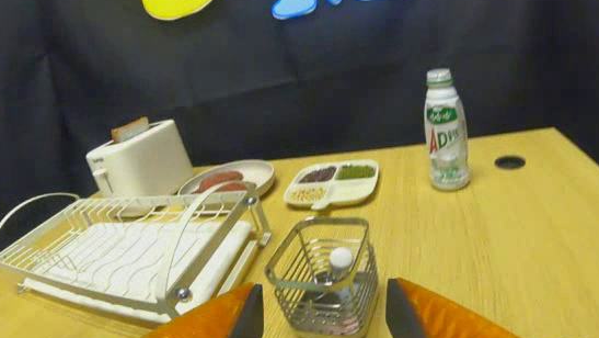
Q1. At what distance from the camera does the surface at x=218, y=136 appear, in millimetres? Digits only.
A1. 922

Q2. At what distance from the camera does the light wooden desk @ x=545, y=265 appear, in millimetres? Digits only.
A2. 295

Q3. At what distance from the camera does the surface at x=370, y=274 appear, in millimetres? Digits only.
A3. 320

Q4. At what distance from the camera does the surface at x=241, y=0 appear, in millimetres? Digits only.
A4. 759

